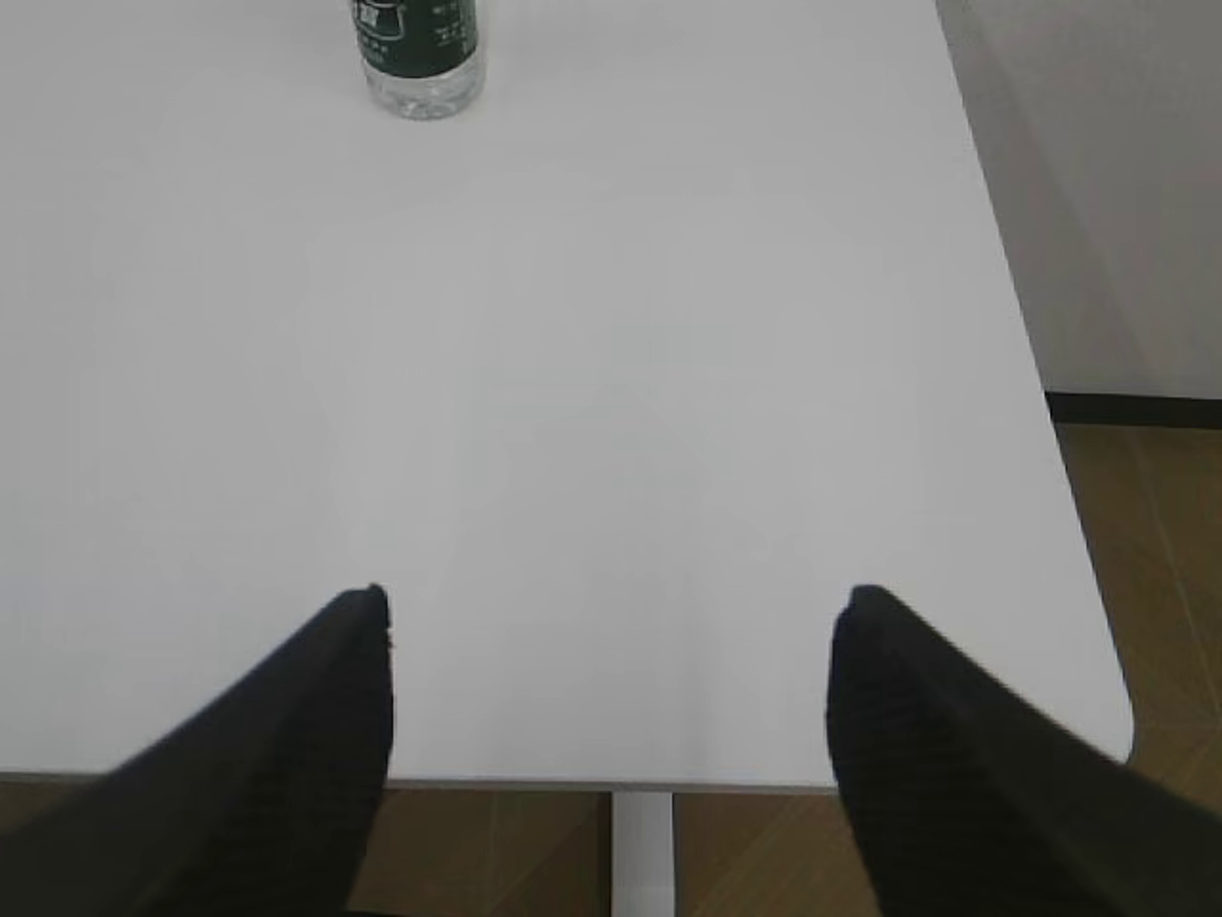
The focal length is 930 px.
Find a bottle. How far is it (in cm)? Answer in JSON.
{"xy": [422, 56], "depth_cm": 40.6}
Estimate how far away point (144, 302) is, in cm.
39.6
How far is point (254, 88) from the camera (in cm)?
46.3
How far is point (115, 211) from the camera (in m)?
0.419
